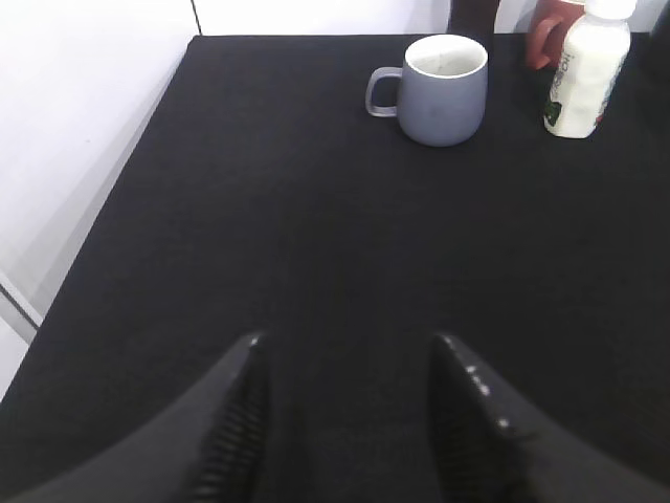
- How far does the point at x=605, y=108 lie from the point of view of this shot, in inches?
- approximately 22 in
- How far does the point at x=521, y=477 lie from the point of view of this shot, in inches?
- approximately 3 in
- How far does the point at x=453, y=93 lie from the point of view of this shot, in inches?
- approximately 19 in
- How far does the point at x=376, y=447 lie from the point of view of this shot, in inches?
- approximately 13 in
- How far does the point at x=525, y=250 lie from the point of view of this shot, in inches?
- approximately 17 in
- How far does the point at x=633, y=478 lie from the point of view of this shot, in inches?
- approximately 3 in
